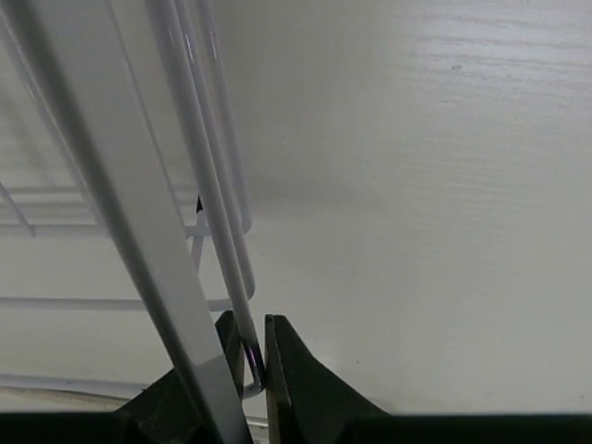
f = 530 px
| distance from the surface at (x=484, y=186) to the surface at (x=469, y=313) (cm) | 7.5 |
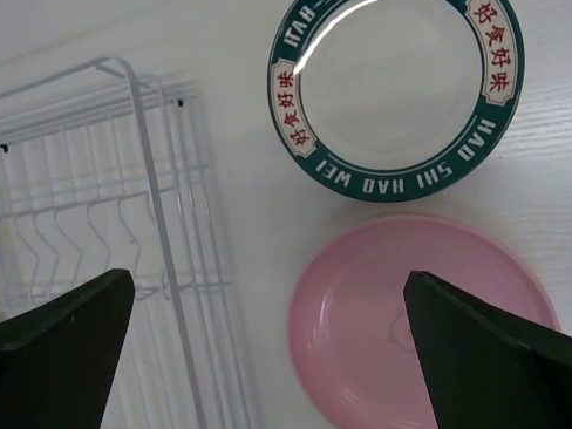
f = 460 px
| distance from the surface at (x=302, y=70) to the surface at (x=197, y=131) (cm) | 11.1 |
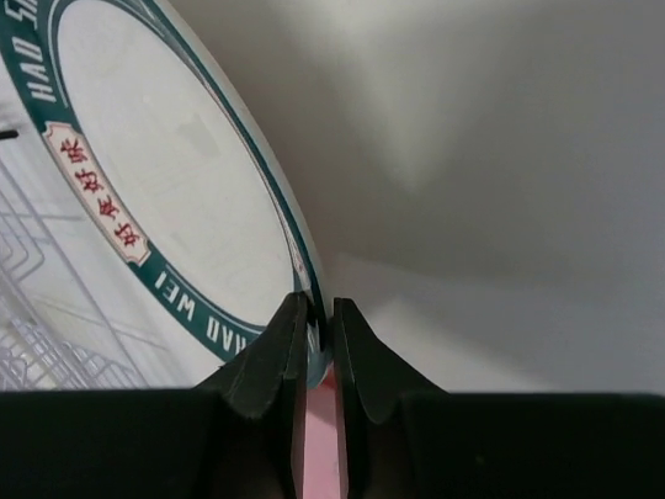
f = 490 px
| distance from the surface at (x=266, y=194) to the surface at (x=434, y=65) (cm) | 6.9 |
